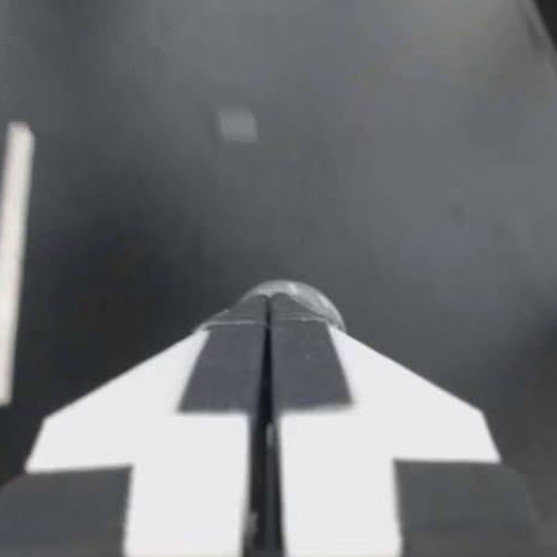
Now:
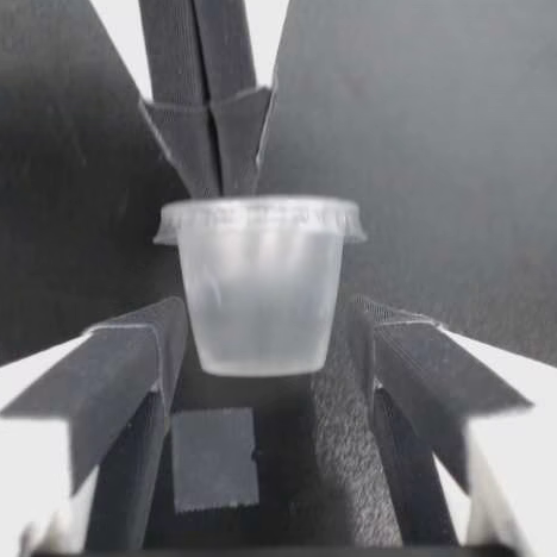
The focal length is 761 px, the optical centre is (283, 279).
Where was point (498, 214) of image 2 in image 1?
[426, 302]
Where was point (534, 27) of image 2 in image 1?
[444, 200]
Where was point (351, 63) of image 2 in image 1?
[339, 222]
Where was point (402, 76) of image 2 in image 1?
[368, 228]
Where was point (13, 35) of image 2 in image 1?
[156, 211]
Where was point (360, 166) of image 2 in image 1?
[346, 276]
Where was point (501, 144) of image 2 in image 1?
[427, 264]
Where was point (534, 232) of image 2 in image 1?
[448, 311]
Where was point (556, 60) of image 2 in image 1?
[458, 217]
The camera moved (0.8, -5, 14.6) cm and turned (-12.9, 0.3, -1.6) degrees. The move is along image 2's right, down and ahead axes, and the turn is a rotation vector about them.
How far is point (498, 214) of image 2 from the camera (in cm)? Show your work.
Same point in image 1: (426, 302)
Lens distortion: small
Without the rotation = (426, 302) rotated by (12.9, -0.3, 1.6) degrees = (426, 133)
Shift in y = 133 - 214 = -81 px
Pixels from centre = 133 - 279 = -146 px
Depth = (focal length * move down - pixels from centre * move ahead) / shift = (761 * (-5) - (-146) * 14.6) / (-81) = (-3805 - (-2131.6)) / (-81) = -1673.4 / (-81) = 20.7 cm
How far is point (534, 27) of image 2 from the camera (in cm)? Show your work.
Same point in image 1: (444, 200)
Lens distortion: small
Without the rotation = (444, 200) rotated by (12.9, -0.3, 1.6) degrees = (453, 25)
Shift in x = 453 - 534 = -81 px
Pixels from centre = 453 - 283 = 170 px
Depth = (focal length * move right - pixels from centre * move ahead) / shift = (761 * 0.8 - 170 * 14.6) / (-81) = (608.8 - 2482) / (-81) = -1873.2 / (-81) = 23.1 cm
